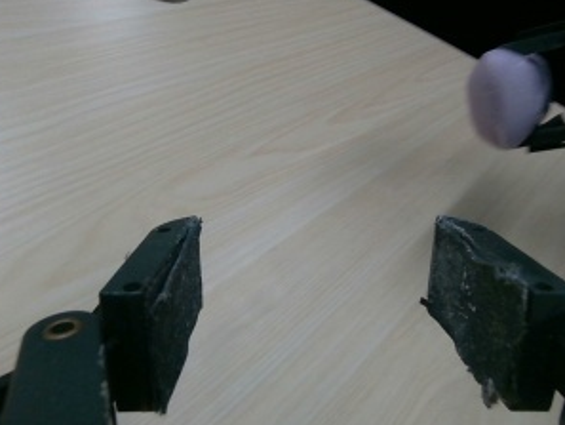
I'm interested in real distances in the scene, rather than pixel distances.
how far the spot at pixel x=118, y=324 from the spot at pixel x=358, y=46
roughly 48.6 cm
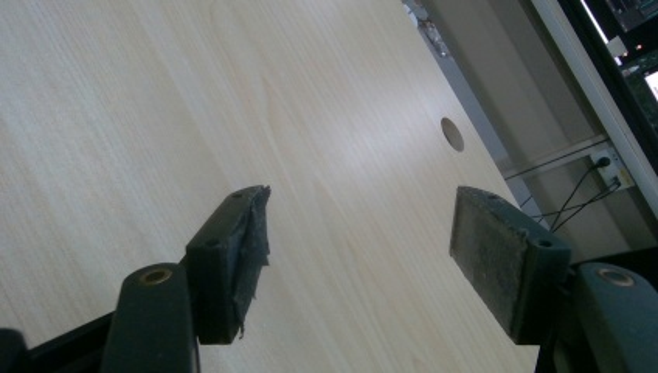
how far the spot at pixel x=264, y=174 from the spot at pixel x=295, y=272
roughly 6.6 cm
